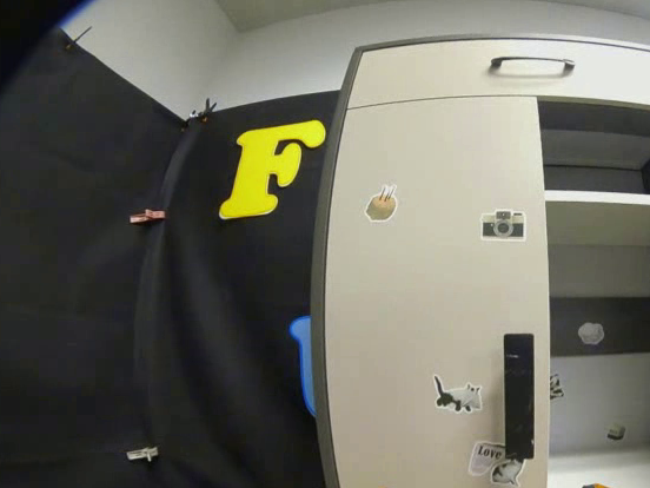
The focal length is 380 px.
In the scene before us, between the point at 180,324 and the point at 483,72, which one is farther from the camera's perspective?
the point at 180,324

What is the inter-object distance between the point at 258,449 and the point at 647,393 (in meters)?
0.956

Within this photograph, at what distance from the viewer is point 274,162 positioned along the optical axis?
3.515ft

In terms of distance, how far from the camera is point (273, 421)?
34.64 inches

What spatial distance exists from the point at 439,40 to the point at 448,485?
71.0 cm

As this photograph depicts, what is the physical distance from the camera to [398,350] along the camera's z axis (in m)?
0.390

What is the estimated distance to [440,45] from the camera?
0.499 meters

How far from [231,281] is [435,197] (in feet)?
2.375

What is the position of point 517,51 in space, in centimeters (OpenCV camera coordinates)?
(23.2, -34.0, 44.3)

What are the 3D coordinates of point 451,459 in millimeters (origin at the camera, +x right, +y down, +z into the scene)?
(121, 268, 335)

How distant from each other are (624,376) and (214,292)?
99.9 cm

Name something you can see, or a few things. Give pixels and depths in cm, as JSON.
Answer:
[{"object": "pale grey shoe cabinet", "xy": [456, 70], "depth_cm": 47.1}, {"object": "black vertical handle", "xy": [518, 395], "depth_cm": 29.0}]

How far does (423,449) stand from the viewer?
352mm

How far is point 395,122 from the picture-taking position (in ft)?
1.567

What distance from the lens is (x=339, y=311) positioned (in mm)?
431

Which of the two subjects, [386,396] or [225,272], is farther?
[225,272]

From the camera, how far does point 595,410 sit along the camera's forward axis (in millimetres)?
488

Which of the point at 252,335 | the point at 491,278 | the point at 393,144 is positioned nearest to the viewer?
the point at 491,278
